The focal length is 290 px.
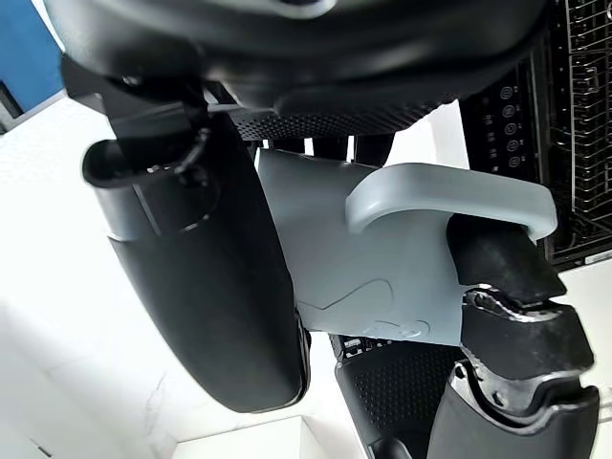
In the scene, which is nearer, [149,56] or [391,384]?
[149,56]

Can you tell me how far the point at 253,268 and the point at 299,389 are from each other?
47 millimetres

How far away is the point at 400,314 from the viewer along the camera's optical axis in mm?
101

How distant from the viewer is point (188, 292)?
2.40 inches

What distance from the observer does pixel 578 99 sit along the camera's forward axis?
1.369 ft

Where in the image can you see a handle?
[449,191]

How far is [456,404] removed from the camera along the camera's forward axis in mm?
102

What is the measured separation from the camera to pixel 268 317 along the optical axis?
0.232ft

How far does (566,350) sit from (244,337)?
0.086 meters

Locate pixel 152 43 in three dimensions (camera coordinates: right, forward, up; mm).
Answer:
(-23, 43, 29)

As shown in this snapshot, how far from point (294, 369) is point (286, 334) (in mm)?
14

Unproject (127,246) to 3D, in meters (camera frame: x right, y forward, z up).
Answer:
(-0.034, 0.055, -0.002)

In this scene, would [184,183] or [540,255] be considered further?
[540,255]

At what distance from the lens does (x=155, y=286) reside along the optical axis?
0.060m

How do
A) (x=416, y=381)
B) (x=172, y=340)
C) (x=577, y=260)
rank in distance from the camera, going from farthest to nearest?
(x=577, y=260) → (x=416, y=381) → (x=172, y=340)

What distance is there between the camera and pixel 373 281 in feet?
0.308

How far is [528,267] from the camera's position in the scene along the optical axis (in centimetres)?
9.2

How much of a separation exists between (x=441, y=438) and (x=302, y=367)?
6.7 cm
